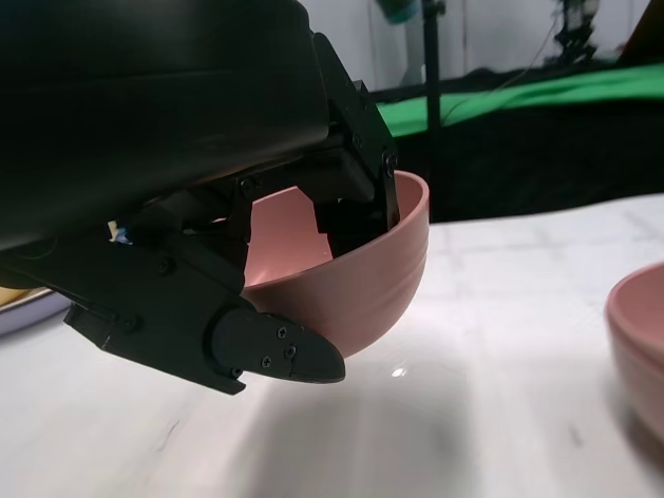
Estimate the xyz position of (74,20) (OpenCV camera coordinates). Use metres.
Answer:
(-0.032, -0.028, 0.052)

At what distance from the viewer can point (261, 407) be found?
0.815 ft

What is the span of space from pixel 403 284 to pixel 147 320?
3.52 inches

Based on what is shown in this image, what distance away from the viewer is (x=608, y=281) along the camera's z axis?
32.3 centimetres

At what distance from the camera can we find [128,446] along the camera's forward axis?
0.23m

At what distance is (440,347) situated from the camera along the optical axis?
27.7 centimetres

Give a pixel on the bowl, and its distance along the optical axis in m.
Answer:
[374, 270], 0.137 m

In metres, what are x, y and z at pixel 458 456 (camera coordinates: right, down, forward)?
(0.060, 0.098, 0.196)

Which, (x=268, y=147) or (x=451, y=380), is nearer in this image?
(x=268, y=147)

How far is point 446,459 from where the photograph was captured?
0.20 meters

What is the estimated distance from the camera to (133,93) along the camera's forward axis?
0.06 metres

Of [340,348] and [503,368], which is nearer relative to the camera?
[340,348]

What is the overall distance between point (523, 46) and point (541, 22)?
4.04 inches

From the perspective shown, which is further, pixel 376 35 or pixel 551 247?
pixel 376 35

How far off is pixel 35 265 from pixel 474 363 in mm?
242

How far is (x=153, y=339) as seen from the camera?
8.8 centimetres

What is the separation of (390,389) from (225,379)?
0.532ft

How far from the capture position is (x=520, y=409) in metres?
0.22
